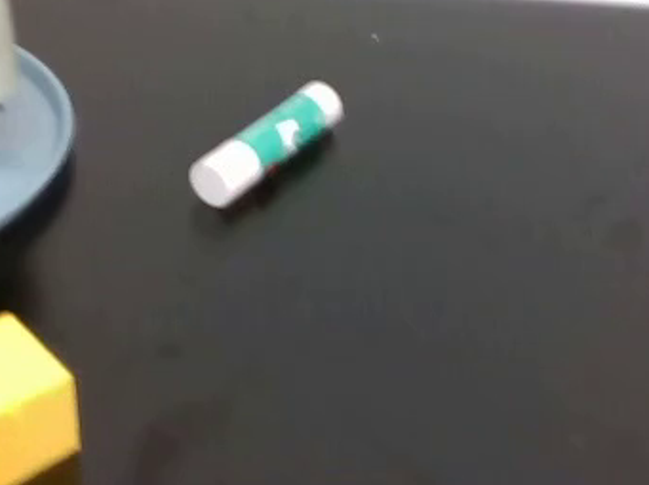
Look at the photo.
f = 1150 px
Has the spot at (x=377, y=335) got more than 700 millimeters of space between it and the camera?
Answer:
no
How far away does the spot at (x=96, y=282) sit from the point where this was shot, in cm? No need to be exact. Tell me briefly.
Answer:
From where the picture was taken, the spot at (x=96, y=282) is about 43 centimeters away.
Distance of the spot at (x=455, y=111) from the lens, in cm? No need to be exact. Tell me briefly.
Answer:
The camera is separated from the spot at (x=455, y=111) by 55 centimeters.
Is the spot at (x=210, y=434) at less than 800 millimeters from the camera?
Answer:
yes
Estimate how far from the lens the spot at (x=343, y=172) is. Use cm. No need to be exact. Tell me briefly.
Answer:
The distance between the lens and the spot at (x=343, y=172) is 50 centimeters.
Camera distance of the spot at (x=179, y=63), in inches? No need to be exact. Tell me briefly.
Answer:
Looking through the camera, the spot at (x=179, y=63) is about 22 inches away.
